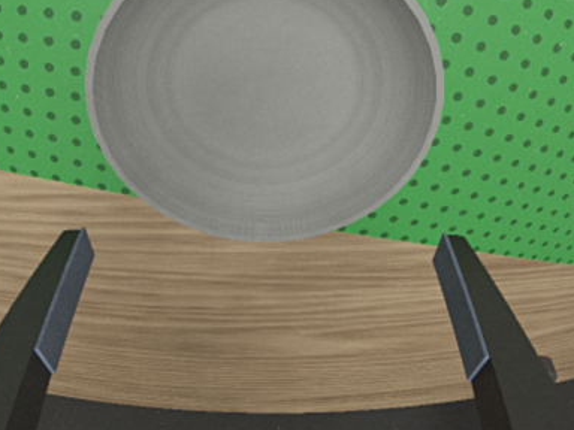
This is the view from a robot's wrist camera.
- the bowl at [265, 84] z distance from camera: 17.4 centimetres
- larger camera distance the point at [221, 199] or the point at [396, 369]: the point at [396, 369]
- nearest pick (the point at [298, 176], the point at [6, 369]): the point at [6, 369]
- sensor-to-point at [366, 315] distance: 30.2 centimetres
- measured depth of the point at [467, 99]: 18.6 centimetres
- sensor-to-point at [374, 39] distance: 15.6 centimetres
